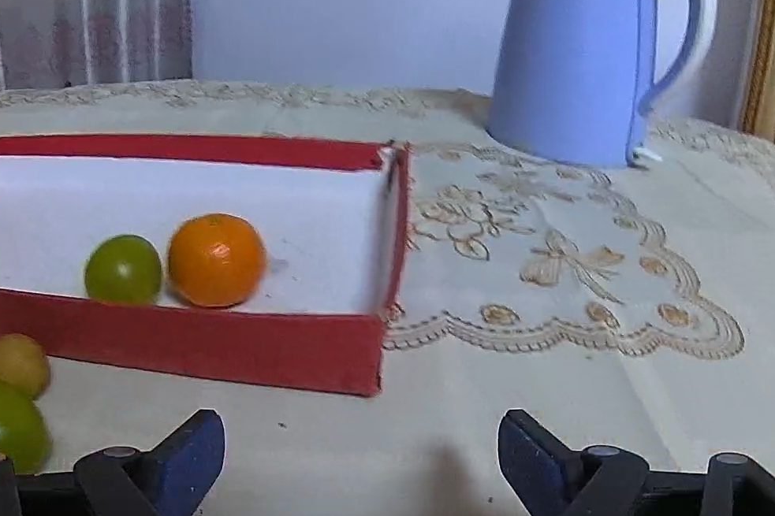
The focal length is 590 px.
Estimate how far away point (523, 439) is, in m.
0.116
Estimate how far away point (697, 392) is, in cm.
21.7
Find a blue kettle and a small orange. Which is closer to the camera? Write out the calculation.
Blue kettle: at (575, 90), depth ~ 45.8 cm
Small orange: at (216, 258), depth ~ 23.4 cm
Comparison: 23.4 < 45.8
Answer: small orange
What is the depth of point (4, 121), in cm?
52.1
